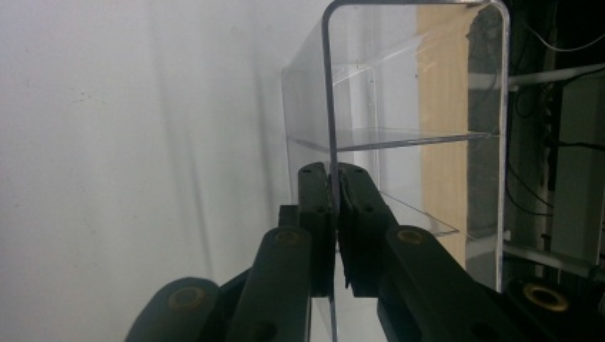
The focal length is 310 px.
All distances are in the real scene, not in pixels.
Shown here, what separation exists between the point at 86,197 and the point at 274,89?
11.0cm

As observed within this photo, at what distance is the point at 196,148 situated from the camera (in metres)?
0.16

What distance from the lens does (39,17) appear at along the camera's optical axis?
0.13 m

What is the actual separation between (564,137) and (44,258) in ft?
4.46

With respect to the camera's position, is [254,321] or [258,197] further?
[258,197]

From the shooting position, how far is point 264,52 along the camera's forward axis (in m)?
0.17

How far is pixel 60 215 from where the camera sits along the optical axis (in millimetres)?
138

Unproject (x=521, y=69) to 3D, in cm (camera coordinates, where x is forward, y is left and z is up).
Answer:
(132.8, -95.4, 44.3)

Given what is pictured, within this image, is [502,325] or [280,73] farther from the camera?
[280,73]

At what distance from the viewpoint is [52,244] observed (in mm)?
138

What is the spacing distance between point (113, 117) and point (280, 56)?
0.308 ft

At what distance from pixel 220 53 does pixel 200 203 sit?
0.265ft

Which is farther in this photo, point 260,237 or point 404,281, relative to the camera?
point 260,237

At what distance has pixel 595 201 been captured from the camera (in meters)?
1.02

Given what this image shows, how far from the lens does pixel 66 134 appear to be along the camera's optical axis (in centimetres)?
13.5

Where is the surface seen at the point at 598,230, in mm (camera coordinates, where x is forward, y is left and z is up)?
(1039, -1004, -199)

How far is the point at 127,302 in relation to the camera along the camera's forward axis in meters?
0.16
